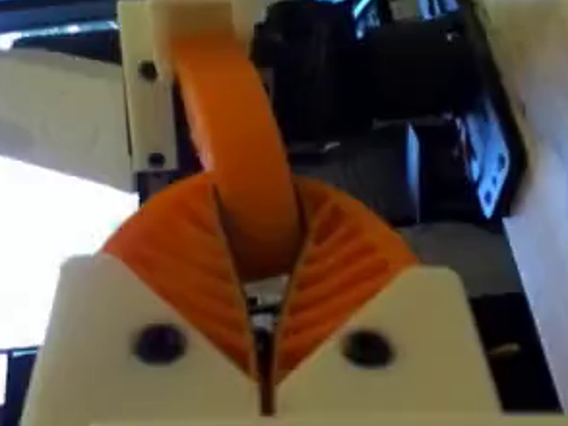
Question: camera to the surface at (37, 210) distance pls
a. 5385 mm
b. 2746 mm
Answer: b

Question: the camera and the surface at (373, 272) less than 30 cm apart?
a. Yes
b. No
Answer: a

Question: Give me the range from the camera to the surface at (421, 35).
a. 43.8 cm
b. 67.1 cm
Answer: a

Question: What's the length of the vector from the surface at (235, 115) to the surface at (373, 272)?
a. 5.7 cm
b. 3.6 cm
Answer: a

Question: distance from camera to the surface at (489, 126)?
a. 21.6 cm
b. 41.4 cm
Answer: b

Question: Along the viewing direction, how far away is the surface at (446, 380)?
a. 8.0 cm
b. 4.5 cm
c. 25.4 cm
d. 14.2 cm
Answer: d

